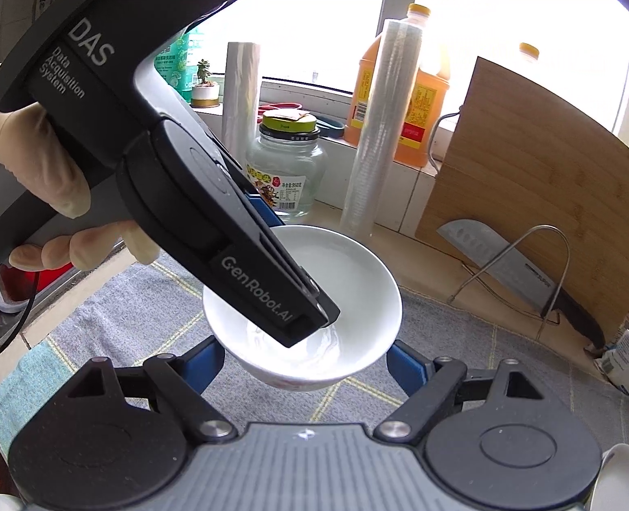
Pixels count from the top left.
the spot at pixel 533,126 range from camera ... 267 millimetres
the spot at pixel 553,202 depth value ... 277 millimetres
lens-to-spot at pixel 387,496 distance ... 35 millimetres
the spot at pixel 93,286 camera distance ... 285 millimetres
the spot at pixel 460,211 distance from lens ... 328 millimetres
